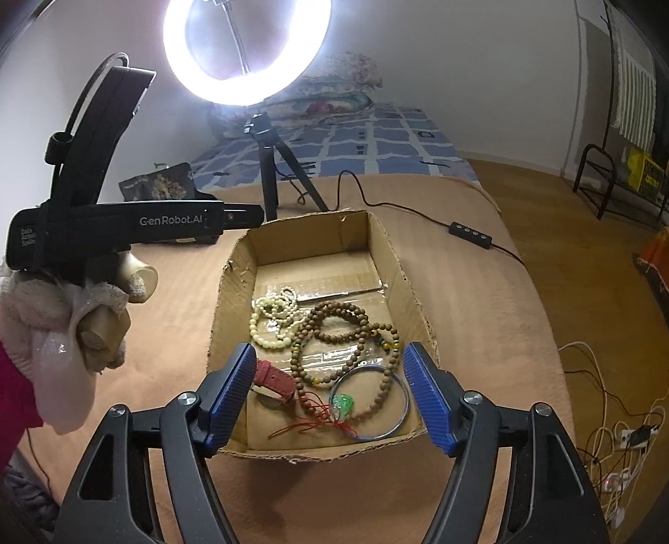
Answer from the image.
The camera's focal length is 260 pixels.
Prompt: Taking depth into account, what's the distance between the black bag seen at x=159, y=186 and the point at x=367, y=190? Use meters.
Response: 0.388 meters

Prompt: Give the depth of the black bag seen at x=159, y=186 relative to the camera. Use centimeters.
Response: 36.7 centimeters

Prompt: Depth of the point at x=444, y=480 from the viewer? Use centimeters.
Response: 15.2 centimeters

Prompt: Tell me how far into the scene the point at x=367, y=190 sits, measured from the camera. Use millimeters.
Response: 487 millimeters

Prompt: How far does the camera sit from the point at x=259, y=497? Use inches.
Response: 6.1 inches

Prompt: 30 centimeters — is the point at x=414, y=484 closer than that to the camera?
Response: yes

